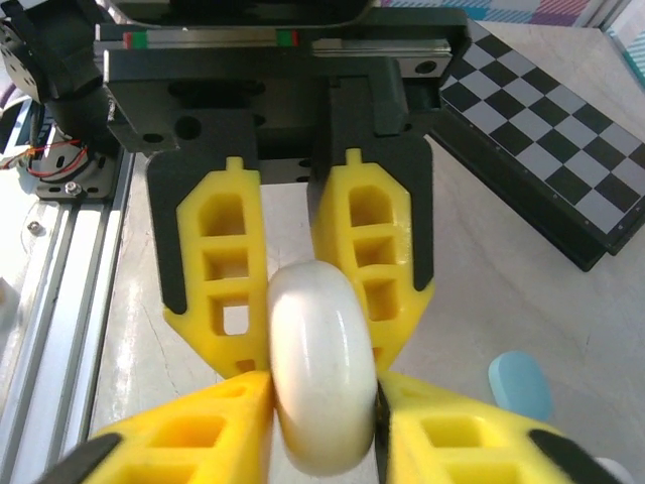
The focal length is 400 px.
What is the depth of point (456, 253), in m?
0.415
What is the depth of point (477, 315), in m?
0.383
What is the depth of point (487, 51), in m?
0.522
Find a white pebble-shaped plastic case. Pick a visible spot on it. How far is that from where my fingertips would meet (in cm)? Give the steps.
Where the fingertips would meet: pixel (324, 392), depth: about 9.3 cm
White pebble-shaped plastic case: pixel (324, 370), depth: about 7.5 cm
Forward = object depth - fingertip depth = 7.5 - 9.3 = -1.8 cm
Right of the fingertips: about 0.0 cm
Down from the fingertips: about -1.1 cm
Total distance = sqrt(forward^2 + right^2 + down^2) = sqrt((-1.8)^2 + 0.0^2 + (-1.1)^2) = 2.1 cm
